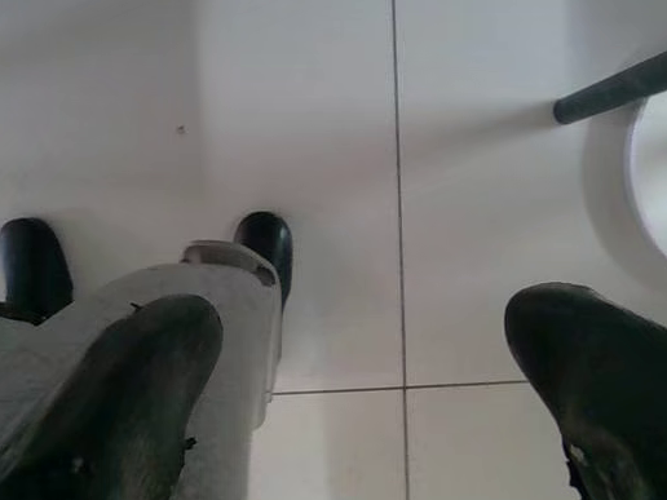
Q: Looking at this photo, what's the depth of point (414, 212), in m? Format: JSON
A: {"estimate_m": 0.594}
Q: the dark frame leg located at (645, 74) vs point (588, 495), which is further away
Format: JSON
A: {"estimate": "dark frame leg located at (645, 74)"}
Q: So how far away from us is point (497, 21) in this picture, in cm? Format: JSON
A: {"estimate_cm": 57.4}
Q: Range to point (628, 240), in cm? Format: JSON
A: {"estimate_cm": 58.7}
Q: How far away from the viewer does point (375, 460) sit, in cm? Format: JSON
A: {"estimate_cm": 64.3}
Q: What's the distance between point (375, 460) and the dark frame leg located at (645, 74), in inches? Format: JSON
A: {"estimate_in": 19.6}
